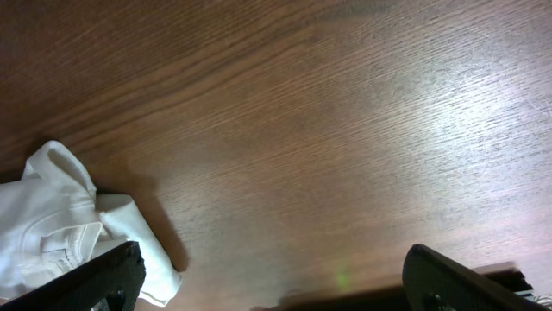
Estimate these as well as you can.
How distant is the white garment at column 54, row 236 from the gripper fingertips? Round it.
About 26 cm
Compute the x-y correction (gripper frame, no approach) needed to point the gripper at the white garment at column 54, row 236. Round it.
Left by 20 cm and down by 10 cm
